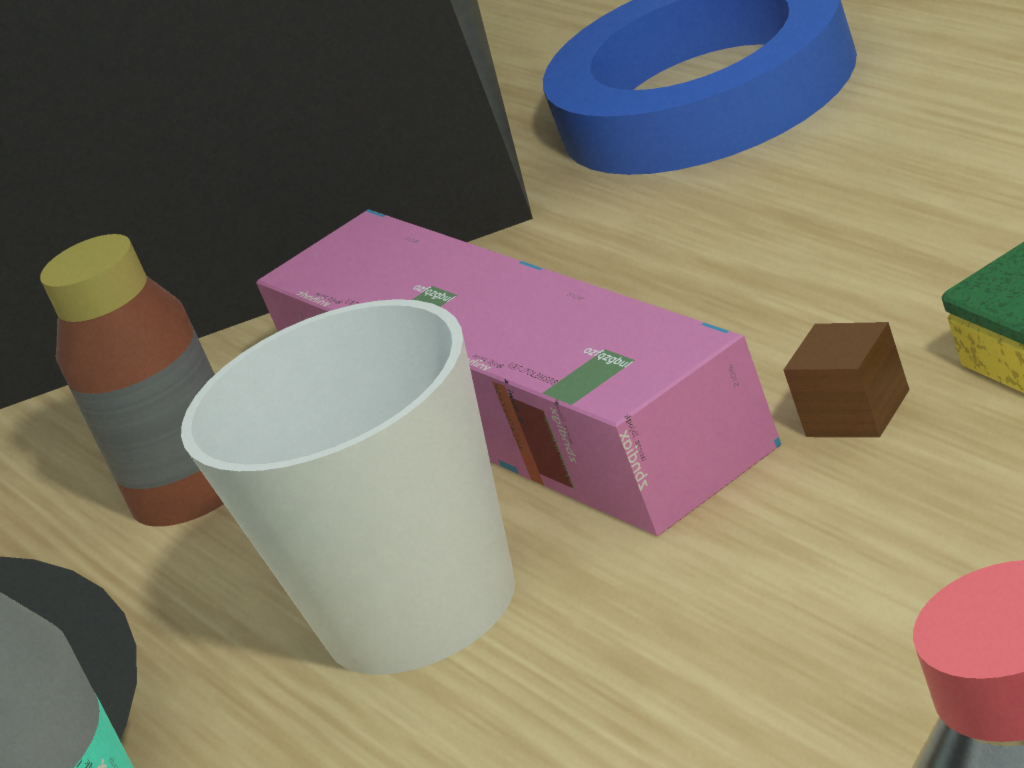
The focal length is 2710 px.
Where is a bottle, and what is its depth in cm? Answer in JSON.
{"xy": [131, 375], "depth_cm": 83.6}
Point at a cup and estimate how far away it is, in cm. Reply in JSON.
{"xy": [371, 502], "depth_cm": 71.1}
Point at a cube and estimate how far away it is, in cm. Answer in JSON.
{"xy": [847, 379], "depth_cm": 76.1}
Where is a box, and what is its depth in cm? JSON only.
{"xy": [559, 367], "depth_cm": 78.2}
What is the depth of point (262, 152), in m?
0.943
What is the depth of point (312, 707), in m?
0.749
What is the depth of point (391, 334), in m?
0.765
